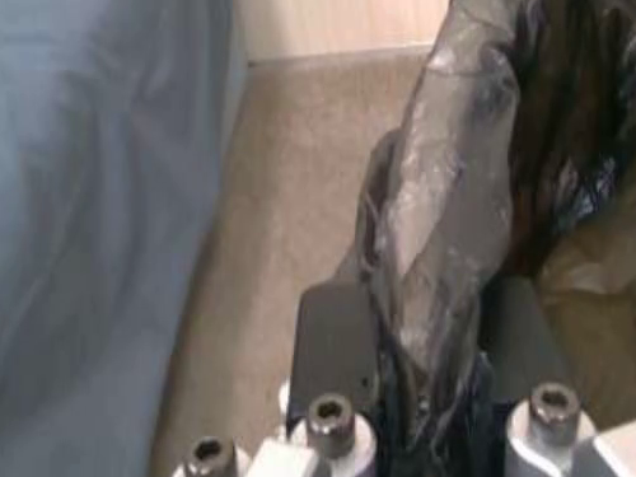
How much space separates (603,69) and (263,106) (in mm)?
739

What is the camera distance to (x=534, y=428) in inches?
3.70

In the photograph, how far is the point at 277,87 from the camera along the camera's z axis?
914 mm

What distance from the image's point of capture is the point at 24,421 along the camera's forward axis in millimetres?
396

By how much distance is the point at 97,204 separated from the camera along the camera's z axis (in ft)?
1.530

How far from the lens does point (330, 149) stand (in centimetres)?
81.8

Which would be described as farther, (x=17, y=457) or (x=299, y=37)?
(x=299, y=37)

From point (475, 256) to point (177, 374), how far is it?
0.593 m

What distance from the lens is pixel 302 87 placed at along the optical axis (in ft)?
2.958

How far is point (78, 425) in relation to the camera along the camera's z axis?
1.411ft

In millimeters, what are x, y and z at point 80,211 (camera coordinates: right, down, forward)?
(-166, -14, 448)

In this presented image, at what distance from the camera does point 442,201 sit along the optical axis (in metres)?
0.118

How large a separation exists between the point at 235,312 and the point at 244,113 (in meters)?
0.279

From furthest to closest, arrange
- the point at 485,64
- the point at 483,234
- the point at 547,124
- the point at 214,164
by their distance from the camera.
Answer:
the point at 214,164 > the point at 547,124 > the point at 485,64 > the point at 483,234

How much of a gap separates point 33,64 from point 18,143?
2.46 inches

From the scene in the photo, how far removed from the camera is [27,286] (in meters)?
0.404

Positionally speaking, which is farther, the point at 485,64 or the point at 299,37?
the point at 299,37

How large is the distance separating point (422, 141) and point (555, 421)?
5.3 cm

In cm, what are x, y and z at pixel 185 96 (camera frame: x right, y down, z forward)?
(-12.6, -10.2, 60.7)

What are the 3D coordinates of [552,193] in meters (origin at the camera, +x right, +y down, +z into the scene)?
(0.073, -0.010, 0.191)

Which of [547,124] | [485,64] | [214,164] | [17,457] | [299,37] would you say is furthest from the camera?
[299,37]
